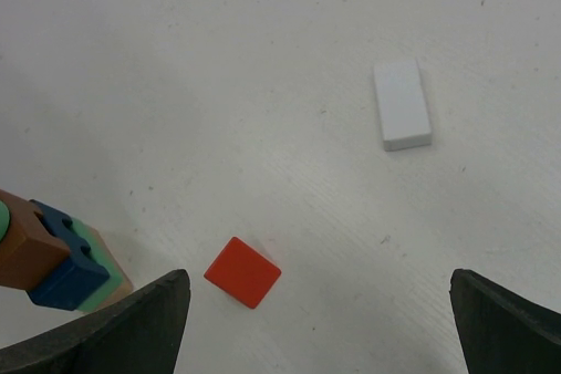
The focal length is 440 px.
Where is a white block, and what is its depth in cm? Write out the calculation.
Location: (397, 80)
Edge pixels: (378, 108), (423, 101)
Apparent size = √((423 - 378)² + (108 - 101)²) = 46 px
True size ≈ 2.9 cm
Depth = focal length · true size / apparent size = 440 · 2.9 / 46 = 27.7 cm
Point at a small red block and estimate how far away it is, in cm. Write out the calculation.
Location: (240, 271)
Edge pixels: (219, 256), (267, 291)
Apparent size = √((267 - 219)² + (291 - 256)²) = 59 px
True size ≈ 3.6 cm
Depth = focal length · true size / apparent size = 440 · 3.6 / 59 = 26.8 cm
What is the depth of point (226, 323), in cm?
26.4
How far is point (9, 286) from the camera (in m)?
0.219
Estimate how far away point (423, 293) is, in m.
0.247
